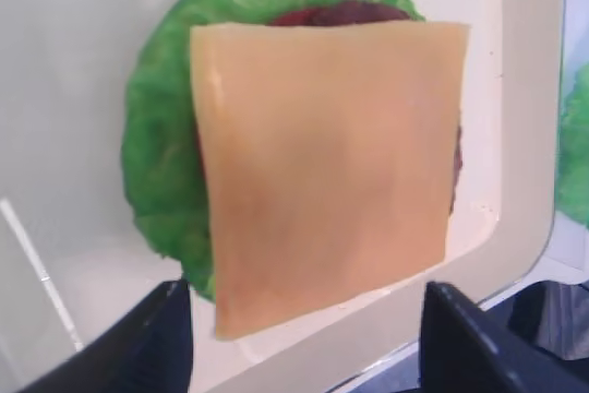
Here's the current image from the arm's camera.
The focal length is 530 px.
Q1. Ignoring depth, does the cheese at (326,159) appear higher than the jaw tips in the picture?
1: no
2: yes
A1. 2

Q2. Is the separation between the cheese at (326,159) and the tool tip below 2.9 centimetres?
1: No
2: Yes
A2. 1

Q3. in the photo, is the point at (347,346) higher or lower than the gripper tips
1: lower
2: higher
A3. 1

